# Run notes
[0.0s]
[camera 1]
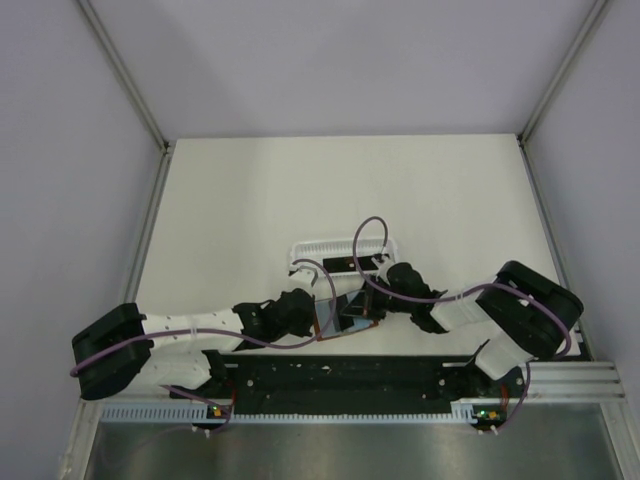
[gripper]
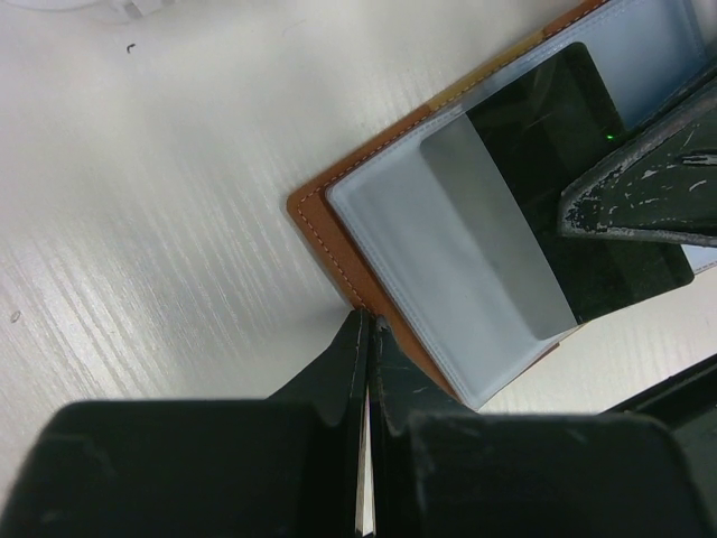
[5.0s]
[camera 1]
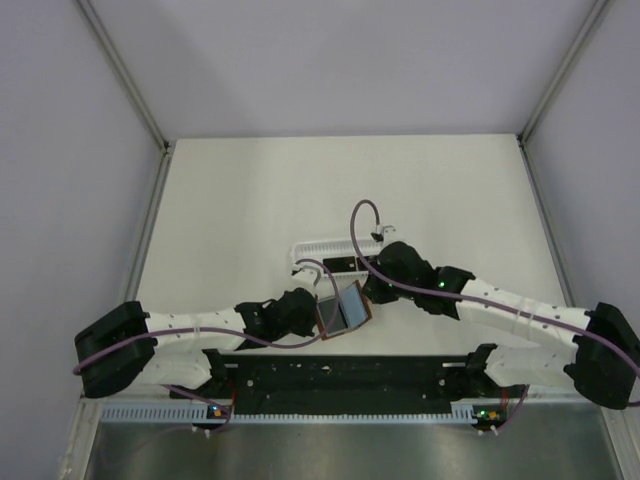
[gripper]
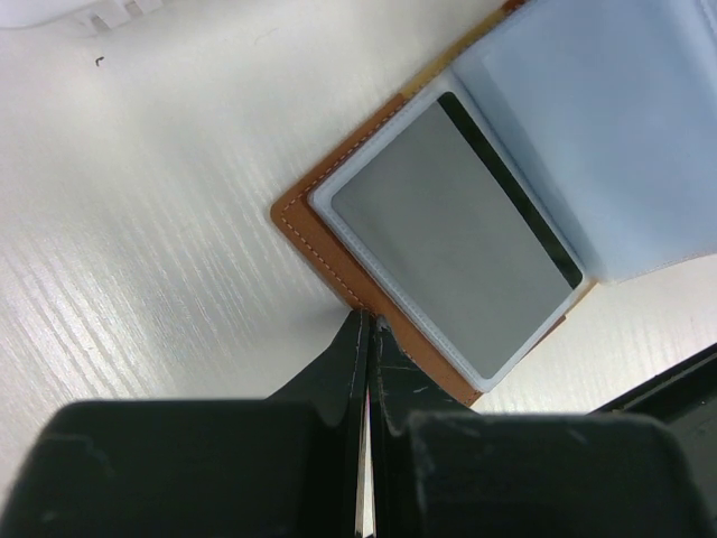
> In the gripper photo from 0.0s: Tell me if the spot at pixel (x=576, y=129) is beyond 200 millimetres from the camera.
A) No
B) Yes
A
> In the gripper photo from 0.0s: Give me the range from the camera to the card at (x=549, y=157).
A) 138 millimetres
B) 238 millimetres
A
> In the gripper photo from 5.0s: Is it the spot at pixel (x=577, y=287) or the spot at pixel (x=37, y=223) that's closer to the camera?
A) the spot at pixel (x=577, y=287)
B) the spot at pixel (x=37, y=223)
B
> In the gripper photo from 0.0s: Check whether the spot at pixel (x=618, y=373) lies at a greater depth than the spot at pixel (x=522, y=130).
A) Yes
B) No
A
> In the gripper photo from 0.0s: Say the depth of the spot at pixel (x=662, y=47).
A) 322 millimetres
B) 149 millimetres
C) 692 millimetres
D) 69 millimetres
B
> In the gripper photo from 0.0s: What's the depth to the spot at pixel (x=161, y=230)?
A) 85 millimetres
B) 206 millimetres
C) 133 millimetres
C
